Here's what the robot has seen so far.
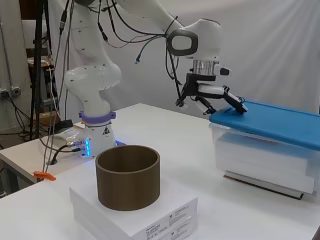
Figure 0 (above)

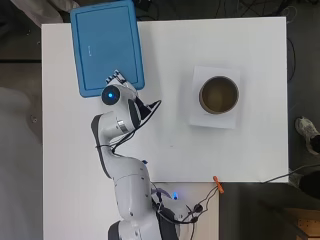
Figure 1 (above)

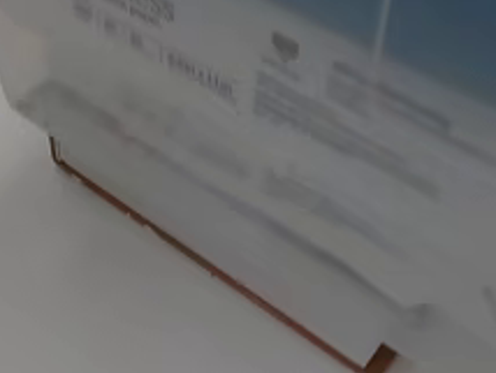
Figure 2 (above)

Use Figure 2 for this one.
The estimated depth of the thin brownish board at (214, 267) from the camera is 29.2 cm.
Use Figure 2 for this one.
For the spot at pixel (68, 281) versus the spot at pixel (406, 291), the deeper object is the spot at pixel (68, 281).
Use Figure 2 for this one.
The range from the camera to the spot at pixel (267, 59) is 17.9 cm.
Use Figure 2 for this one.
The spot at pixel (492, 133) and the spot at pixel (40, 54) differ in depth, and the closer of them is the spot at pixel (492, 133).
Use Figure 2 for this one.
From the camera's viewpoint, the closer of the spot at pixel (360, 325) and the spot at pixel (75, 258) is the spot at pixel (360, 325).
